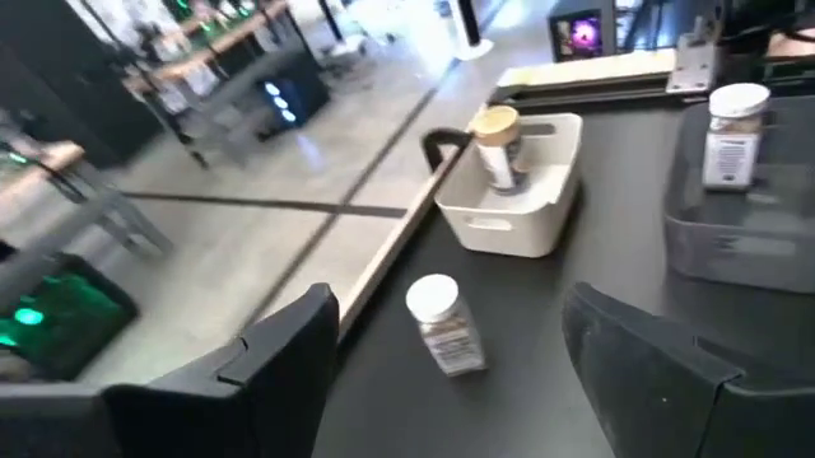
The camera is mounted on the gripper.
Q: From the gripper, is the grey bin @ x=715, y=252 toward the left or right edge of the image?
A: Right.
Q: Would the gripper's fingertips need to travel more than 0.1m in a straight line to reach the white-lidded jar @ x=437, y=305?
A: Yes.
